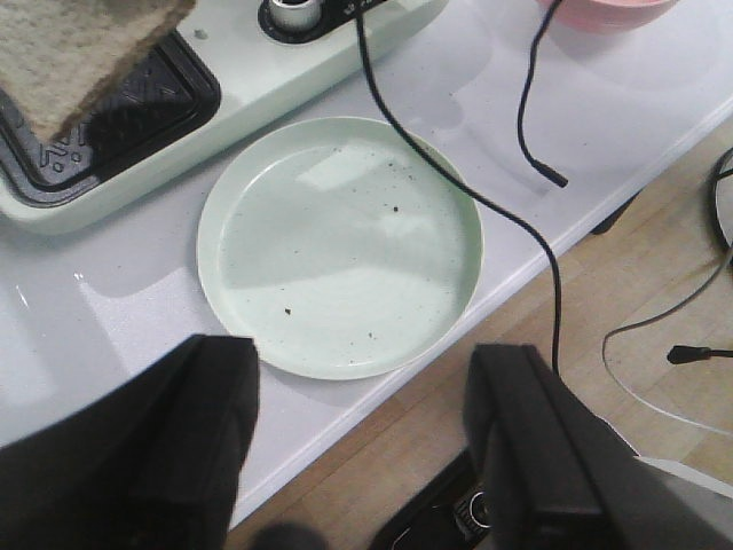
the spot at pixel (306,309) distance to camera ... 359 millimetres
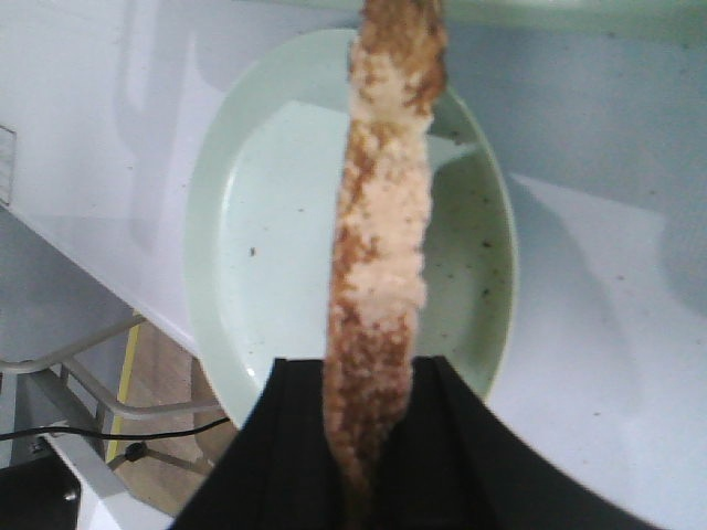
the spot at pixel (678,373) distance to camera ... 161 millimetres
